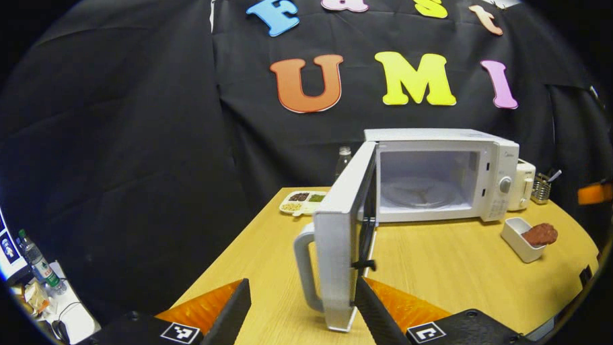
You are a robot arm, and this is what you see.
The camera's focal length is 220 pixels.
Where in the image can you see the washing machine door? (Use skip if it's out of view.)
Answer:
skip
State how much farther from the camera pixel <279, 62> is than the microwave door located at <343, 241>. Use centimetres. (Use skip if it's out of view.)
Answer:
64 centimetres
